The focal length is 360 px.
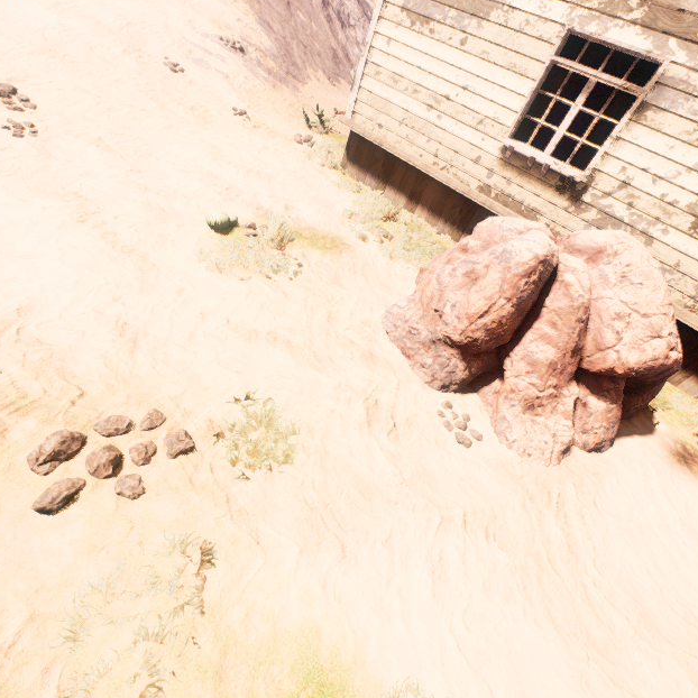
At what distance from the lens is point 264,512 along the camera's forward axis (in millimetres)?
2507

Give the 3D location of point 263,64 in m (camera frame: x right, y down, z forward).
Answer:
(-2.67, -8.84, 11.14)

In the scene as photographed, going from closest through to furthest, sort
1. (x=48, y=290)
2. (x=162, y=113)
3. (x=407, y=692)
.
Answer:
1. (x=407, y=692)
2. (x=48, y=290)
3. (x=162, y=113)

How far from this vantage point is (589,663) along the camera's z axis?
245 cm

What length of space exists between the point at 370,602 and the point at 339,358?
2.17 meters

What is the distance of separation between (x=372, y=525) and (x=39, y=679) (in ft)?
6.26

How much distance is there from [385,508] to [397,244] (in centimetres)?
452

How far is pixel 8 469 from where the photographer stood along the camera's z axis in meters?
2.20

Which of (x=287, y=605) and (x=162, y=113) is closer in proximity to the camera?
(x=287, y=605)

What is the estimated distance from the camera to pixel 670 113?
15.3 feet

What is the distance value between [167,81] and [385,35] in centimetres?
525

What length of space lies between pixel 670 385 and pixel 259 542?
666cm

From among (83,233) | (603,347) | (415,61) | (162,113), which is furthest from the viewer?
(162,113)

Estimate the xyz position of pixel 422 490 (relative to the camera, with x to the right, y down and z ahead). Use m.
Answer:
(0.61, 1.19, 3.01)

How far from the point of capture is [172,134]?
6810mm

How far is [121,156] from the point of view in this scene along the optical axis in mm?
5581

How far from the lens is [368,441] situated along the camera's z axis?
126 inches

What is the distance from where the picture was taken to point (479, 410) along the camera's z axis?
3.90m

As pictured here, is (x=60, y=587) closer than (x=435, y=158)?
Yes

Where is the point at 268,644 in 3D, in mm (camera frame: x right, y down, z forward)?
(-447, 1648, 1995)

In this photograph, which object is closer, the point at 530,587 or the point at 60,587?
the point at 60,587

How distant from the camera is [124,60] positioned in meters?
7.95

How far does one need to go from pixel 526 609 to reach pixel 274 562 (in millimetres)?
1832
